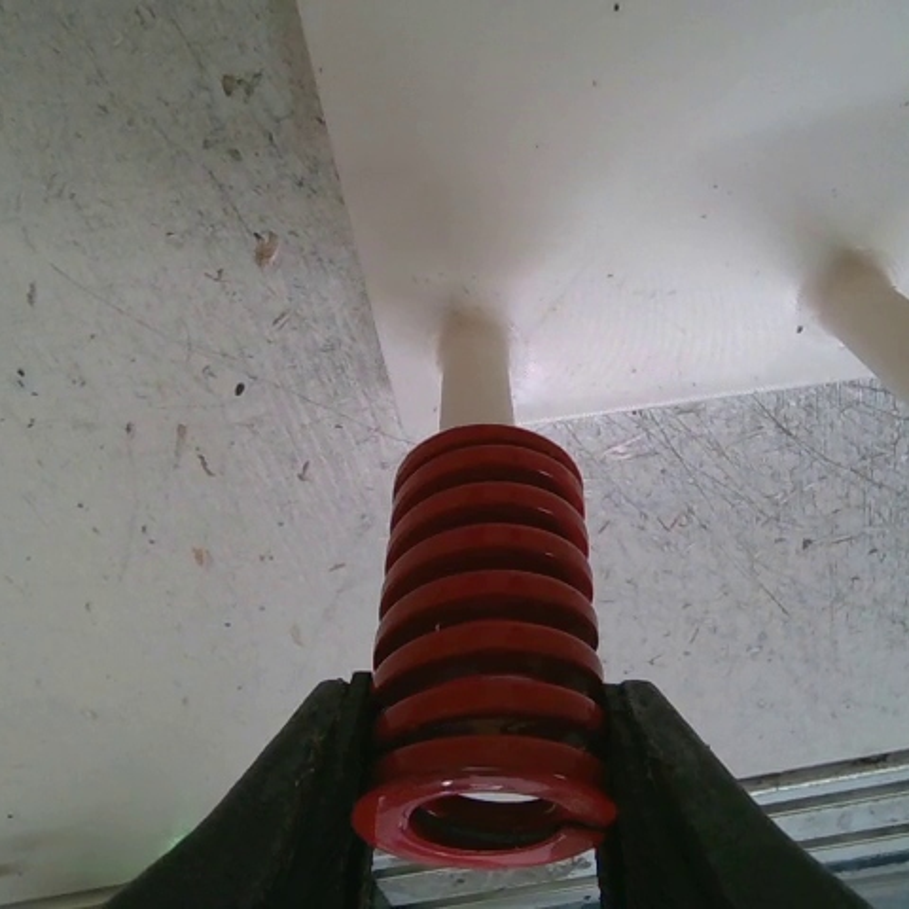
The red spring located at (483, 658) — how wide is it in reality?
around 28 mm
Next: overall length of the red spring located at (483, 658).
around 58 mm
